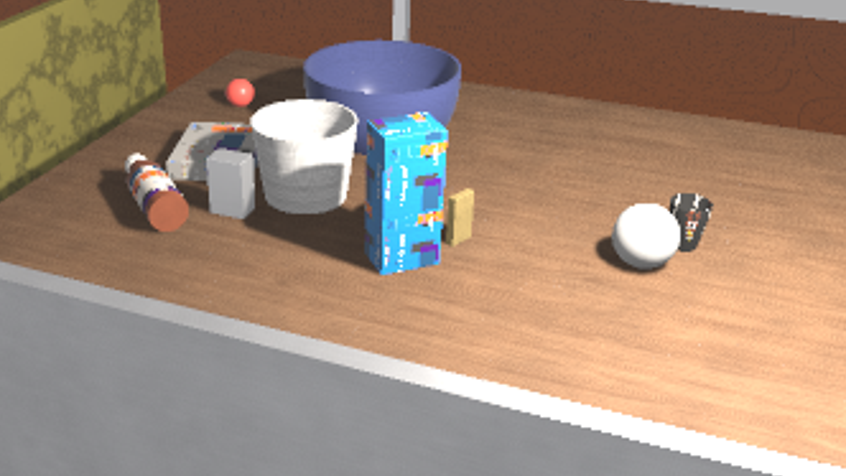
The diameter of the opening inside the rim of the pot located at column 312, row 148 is 12 centimetres.
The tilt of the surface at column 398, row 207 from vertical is 0°.
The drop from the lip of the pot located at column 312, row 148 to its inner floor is 10 centimetres.
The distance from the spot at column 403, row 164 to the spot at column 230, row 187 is 25 centimetres.
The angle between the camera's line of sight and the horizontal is 30°.
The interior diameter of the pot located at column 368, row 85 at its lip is 21 centimetres.
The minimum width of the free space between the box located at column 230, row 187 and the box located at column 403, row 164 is 17 centimetres.
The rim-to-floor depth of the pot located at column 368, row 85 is 10 centimetres.
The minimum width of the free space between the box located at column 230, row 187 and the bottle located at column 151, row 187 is 3 centimetres.
